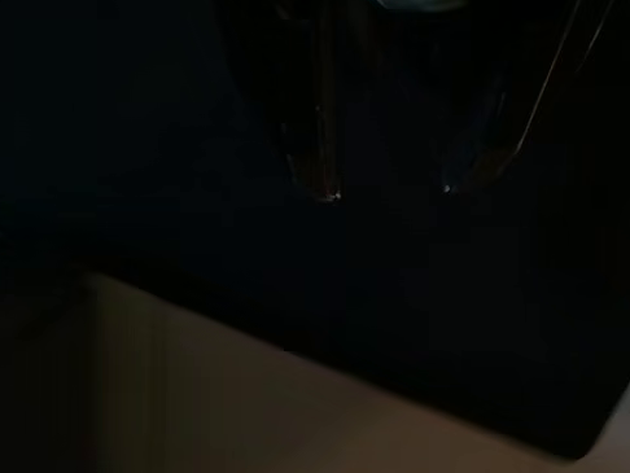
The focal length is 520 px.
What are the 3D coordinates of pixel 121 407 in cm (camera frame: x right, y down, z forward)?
(-29.5, 26.2, 79.9)

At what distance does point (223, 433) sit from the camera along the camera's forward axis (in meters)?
0.794

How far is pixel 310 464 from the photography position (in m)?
0.796

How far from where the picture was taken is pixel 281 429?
788 mm

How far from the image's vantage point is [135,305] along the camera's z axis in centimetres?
76.2

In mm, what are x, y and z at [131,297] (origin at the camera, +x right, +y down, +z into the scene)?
(-262, 88, 758)

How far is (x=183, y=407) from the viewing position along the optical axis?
0.792 m

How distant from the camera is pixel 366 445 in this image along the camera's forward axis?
0.793 meters

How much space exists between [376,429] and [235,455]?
22.3cm

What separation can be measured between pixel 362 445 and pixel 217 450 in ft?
0.739

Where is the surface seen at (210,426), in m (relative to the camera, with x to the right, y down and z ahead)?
(-0.159, 0.293, 0.795)

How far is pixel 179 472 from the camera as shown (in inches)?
31.71

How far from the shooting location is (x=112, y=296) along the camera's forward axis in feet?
2.486

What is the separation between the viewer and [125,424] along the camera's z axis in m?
0.801
